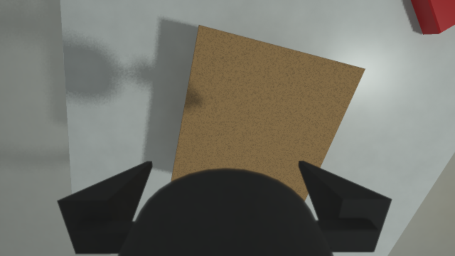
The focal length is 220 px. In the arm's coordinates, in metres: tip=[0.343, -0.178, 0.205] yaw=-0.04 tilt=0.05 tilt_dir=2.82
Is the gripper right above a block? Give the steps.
Block: at (434, 15)
Going straight down, the gripper lands at: (230, 113)
Gap right in the picture ≈ 0.227 m
Gap up in the picture ≈ 0.097 m
Picture right, in the arm's axes = (cos(yaw), sin(yaw)) = (cos(-0.04), sin(-0.04)) = (0.999, -0.040)
Picture up, in the arm's axes = (-sin(yaw), cos(yaw)) = (0.040, 0.999)
Move = gap right · picture right + gap up · picture up = 0.227 · (0.999, -0.040) + 0.097 · (0.040, 0.999) = (0.231, 0.088) m
Target = tip + move = (0.343, -0.178) + (0.231, 0.088) = (0.574, -0.090) m
Distance to move = √(0.231² + 0.088²) = 0.247 m
Lined up (within 0.02 m)? 0.247 ≥ 0.02, so no
